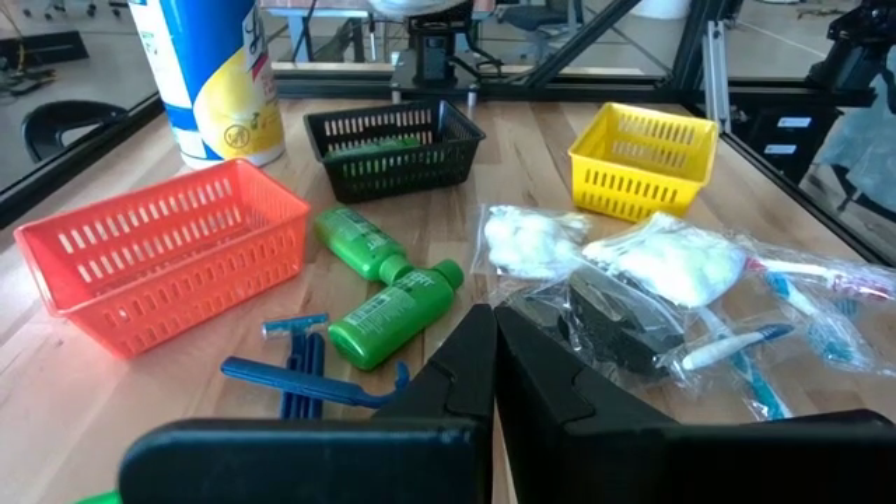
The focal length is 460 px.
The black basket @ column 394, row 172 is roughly 0.15 m across.
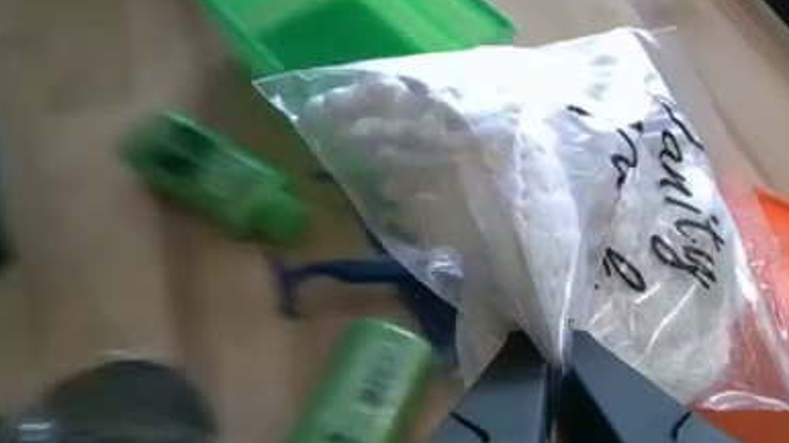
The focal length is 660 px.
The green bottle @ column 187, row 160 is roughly 0.04 m across.
